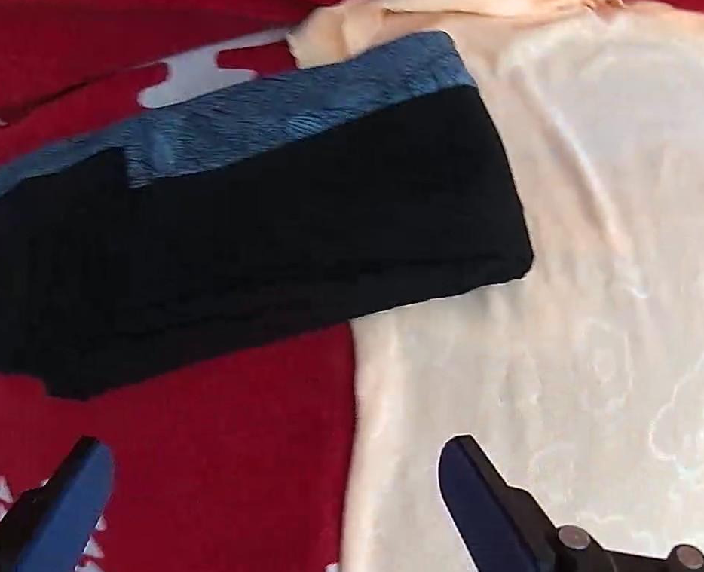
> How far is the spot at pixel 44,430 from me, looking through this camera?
about 28.1cm
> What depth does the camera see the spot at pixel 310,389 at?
about 25.5cm
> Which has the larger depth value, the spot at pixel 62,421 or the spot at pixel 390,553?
the spot at pixel 62,421
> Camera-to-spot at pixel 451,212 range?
about 25.2cm
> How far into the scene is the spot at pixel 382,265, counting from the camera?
about 25.2cm
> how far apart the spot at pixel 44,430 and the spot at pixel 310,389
about 21.4cm
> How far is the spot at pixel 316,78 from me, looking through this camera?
about 27.5cm
